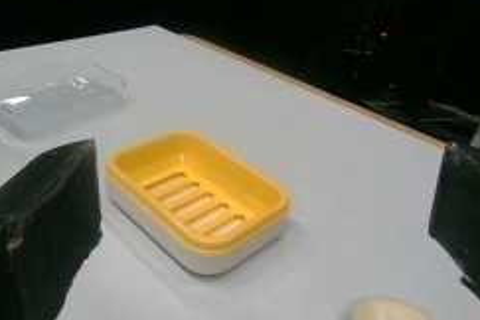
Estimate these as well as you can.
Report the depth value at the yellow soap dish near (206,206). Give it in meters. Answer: Approximately 0.33 meters
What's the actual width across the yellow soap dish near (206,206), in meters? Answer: Approximately 0.13 meters
